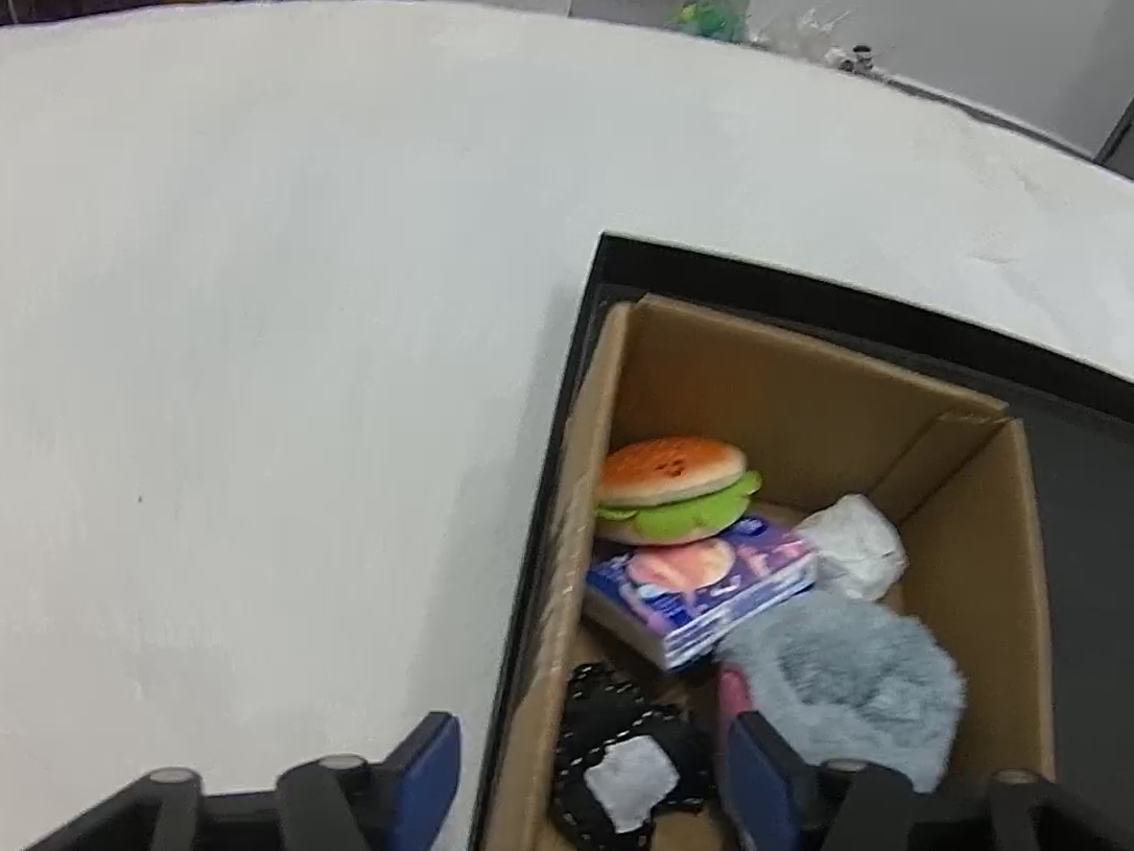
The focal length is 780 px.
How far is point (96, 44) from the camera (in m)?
0.47
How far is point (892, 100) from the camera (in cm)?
54.5
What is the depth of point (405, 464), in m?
0.32
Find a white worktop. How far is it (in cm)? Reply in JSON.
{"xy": [138, 392], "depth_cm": 31.9}
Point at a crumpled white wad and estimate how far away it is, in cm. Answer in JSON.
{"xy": [858, 543], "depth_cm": 28.1}
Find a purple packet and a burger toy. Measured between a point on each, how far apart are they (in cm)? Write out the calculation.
Purple packet: pixel (707, 585), depth ≈ 24.9 cm
Burger toy: pixel (676, 491), depth ≈ 25.7 cm
Offset in the image plane ≈ 3.2 cm
Depth offset = 25.7 - 24.9 = 0.8 cm
Straight-line distance = √(offset in the image plane² + depth offset²) = √(3.2² + 0.8²) = 3.3 cm
